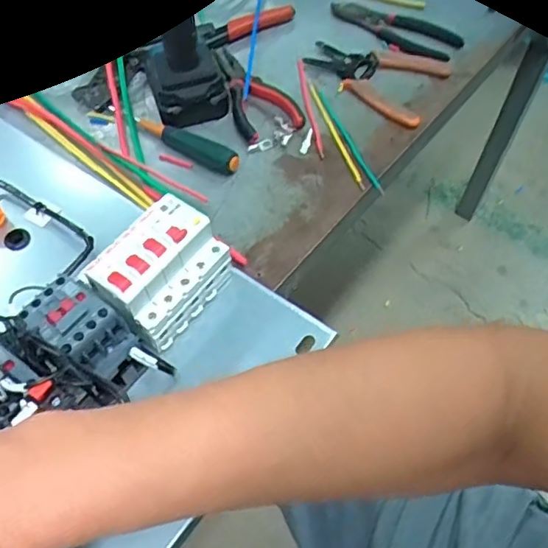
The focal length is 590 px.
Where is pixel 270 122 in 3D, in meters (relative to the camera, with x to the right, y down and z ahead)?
(-0.003, -0.154, 0.597)

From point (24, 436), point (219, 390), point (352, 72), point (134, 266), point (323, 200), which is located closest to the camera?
point (24, 436)

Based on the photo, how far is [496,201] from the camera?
132.6cm

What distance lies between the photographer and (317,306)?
1165 millimetres

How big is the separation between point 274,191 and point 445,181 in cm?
89.6

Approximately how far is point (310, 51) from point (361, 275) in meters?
0.648

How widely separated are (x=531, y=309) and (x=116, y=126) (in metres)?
0.978

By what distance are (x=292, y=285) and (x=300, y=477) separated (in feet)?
0.924

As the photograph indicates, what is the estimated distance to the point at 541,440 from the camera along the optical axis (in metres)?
0.264

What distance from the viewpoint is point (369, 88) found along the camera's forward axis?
0.610m

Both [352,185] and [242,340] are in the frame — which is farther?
[352,185]

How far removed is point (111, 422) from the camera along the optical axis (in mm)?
265

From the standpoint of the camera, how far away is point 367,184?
56.3 centimetres

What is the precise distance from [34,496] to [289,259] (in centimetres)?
31.9

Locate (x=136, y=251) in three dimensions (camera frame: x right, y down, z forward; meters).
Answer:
(-0.100, -0.016, 0.425)

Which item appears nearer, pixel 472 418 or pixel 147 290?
pixel 472 418

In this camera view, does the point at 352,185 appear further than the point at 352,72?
No

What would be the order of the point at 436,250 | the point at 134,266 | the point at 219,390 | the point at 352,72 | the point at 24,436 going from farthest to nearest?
the point at 436,250 → the point at 352,72 → the point at 134,266 → the point at 219,390 → the point at 24,436

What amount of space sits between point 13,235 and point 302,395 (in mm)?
358

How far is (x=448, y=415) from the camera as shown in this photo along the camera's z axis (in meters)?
0.275

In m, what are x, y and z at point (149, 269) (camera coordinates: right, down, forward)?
(-0.089, -0.003, 0.419)

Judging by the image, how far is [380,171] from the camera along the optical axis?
56.8 cm

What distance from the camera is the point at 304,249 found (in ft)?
1.713
